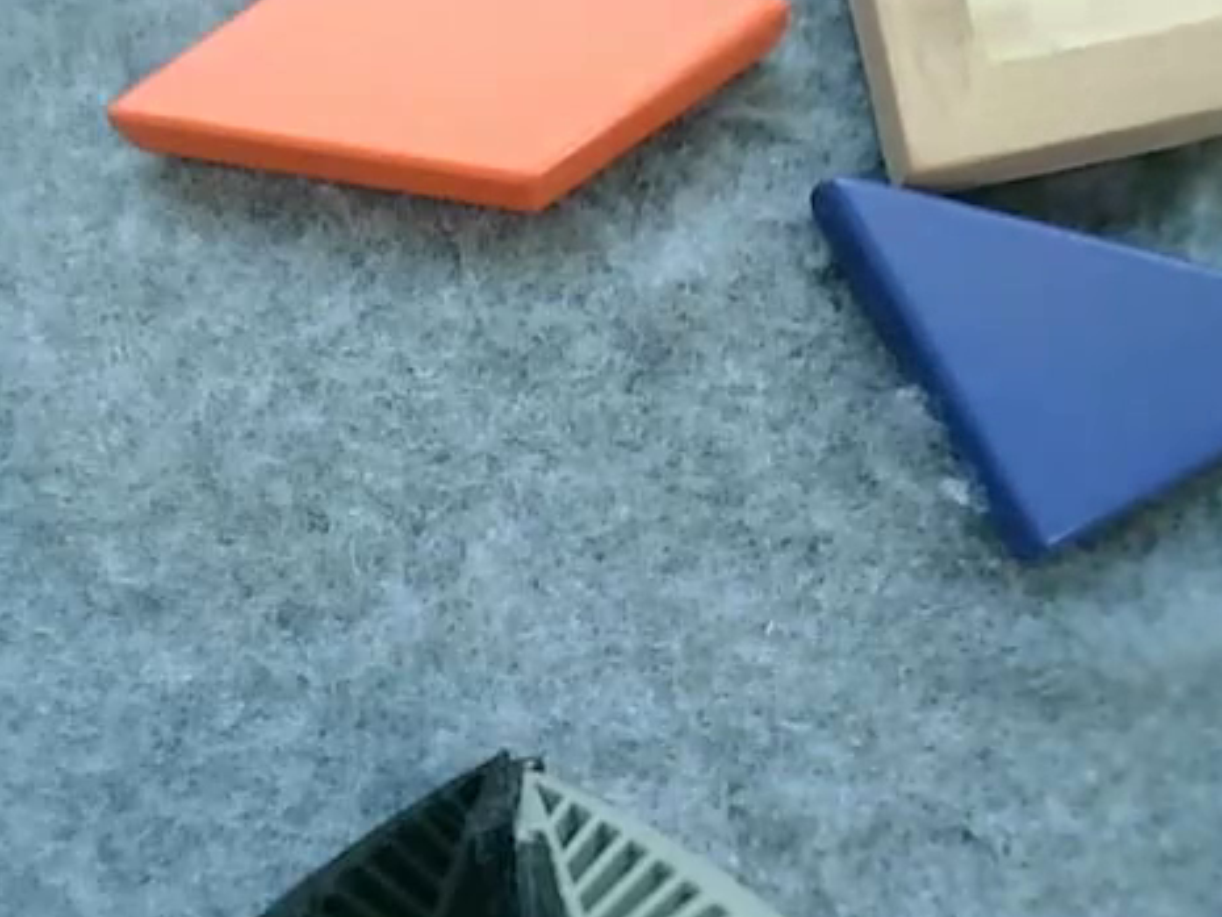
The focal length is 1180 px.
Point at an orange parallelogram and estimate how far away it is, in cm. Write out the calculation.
Location: (455, 85)
Endpoints: (114, 101), (700, 101)
Size in pixels = 700 - 114 = 586 px
Physical size: about 6.3 cm
Depth = focal length * physical size / size in pixels = 1180 * 6.3 / 586 = 12.7 cm
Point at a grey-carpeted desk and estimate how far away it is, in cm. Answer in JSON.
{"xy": [80, 539], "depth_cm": 13.6}
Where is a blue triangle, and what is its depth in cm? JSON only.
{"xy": [1091, 345], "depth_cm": 12.0}
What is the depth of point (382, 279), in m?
0.135
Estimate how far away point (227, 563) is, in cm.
13.5
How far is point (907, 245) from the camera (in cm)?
12.3
